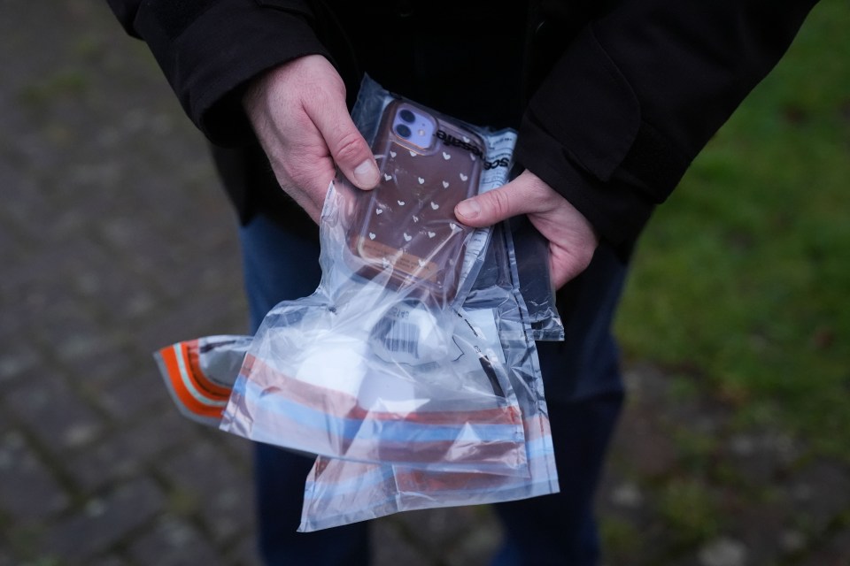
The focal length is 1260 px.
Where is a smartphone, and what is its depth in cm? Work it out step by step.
Pixel: (417, 201)
Opposite edges: (408, 286), (428, 110)
Span in the image = √((428 − 408)² + (286 − 110)²) = 177 px
Actual span ≈ 14.0 cm
Depth = focal length × actual span ÷ span in the image = 1260 × 14.0 ÷ 177 = 99.7 cm
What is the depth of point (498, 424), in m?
0.927
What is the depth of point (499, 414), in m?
0.929
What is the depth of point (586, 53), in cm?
99.1
